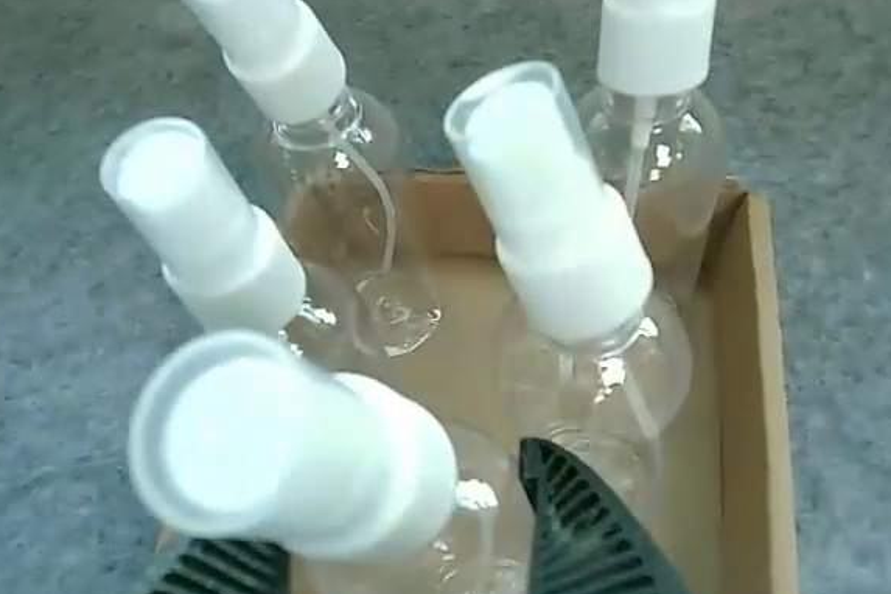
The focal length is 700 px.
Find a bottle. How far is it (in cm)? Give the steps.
Location: (331, 154)
Edges: (262, 160), (383, 105)
Apparent size = sqrt((383 - 262)^2 + (160 - 105)^2) = 133 px
Physical size ≈ 3.4 cm
Depth = focal length * physical size / apparent size = 700 * 3.4 / 133 = 17.9 cm
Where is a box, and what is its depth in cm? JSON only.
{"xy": [726, 534], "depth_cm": 19.8}
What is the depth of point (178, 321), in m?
0.27
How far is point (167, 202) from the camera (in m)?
0.11
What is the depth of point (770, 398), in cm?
17.8
